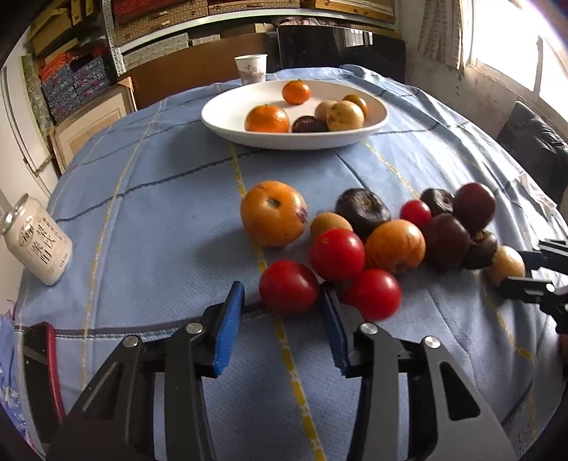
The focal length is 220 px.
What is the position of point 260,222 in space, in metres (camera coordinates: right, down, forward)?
(-0.013, -0.007, 0.132)

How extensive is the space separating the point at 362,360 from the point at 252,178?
0.176 metres

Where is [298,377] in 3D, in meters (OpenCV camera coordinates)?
(0.009, 0.077, 0.097)

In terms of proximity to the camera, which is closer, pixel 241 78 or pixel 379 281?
pixel 379 281

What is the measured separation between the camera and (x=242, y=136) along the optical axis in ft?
0.633

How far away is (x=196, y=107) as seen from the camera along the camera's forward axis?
36.6 centimetres

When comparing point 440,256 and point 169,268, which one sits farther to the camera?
point 169,268

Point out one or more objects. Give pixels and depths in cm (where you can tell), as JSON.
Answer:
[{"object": "tomato", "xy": [288, 286], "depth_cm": 10.5}, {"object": "bowl", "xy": [227, 117], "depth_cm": 27.6}, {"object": "can", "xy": [37, 245]}]

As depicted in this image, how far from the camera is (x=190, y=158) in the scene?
236 millimetres

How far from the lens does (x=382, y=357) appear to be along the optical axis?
0.198ft

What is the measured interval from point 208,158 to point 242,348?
204mm

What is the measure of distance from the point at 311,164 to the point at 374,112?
0.147m

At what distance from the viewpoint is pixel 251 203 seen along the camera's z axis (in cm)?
13.5

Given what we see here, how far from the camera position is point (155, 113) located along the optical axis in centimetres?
39.3

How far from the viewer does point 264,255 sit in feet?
0.490

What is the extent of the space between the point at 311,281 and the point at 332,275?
11 millimetres

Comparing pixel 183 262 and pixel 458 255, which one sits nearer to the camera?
pixel 458 255

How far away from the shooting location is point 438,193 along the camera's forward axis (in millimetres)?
155
